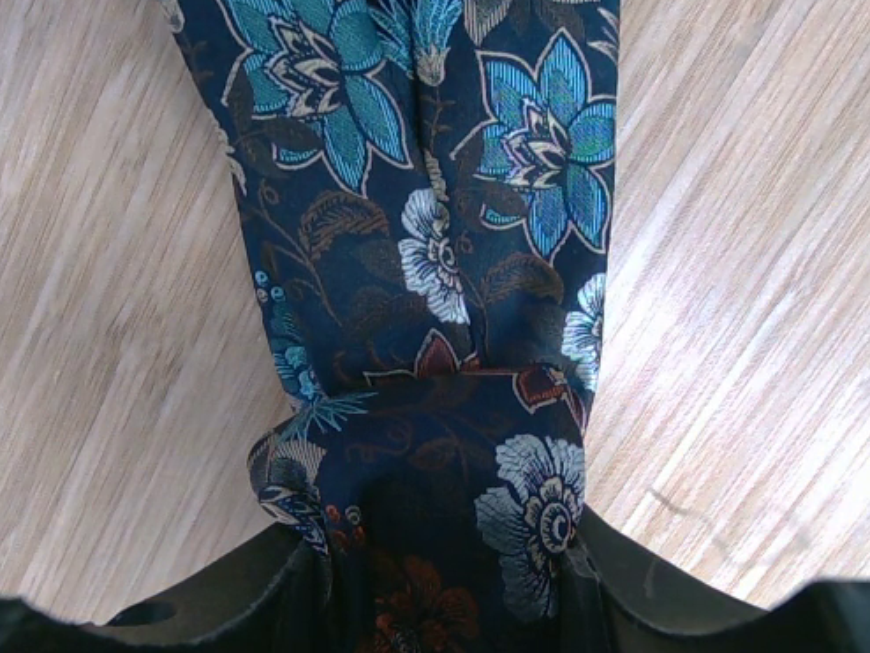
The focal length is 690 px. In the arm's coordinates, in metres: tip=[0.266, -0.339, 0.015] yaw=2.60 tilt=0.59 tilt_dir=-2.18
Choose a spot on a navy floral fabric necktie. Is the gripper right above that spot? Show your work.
Navy floral fabric necktie: pixel (412, 113)
Going straight down, the gripper lands at: (443, 474)
Offset right in the image ≈ -0.006 m
Offset up in the image ≈ 0.072 m
Image right, in the arm's axes = (cos(yaw), sin(yaw)) = (cos(2.60), sin(2.60)) = (-0.857, 0.516)
Image up, in the arm's axes = (-sin(yaw), cos(yaw)) = (-0.516, -0.857)
Move = offset right × image right + offset up × image up = -0.006 × (-0.857, 0.516) + 0.072 × (-0.516, -0.857) = (-0.032, -0.065) m
Goal = tip + move = (0.266, -0.339) + (-0.032, -0.065) = (0.234, -0.404) m
Length of the move = √((-0.032)² + (-0.065)²) = 0.072 m
Lined up (within 0.02 m)? 0.072 ≥ 0.02, so no
